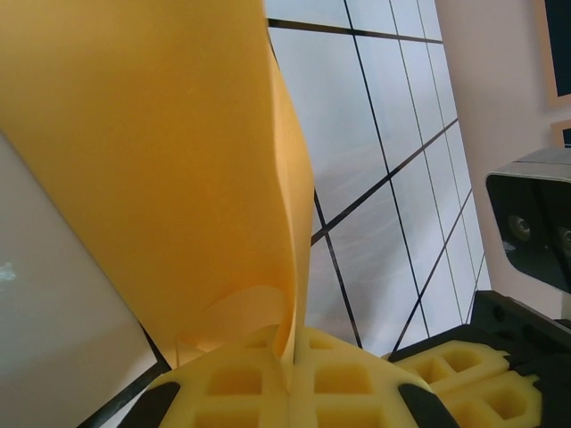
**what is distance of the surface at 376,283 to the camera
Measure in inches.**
about 8.5in

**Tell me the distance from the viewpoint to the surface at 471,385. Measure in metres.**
about 0.110m

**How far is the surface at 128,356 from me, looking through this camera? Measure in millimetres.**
about 93mm

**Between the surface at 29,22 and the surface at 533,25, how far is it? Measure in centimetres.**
about 53.4cm

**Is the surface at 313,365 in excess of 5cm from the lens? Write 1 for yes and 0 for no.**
1

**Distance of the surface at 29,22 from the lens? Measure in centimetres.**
about 7.9cm

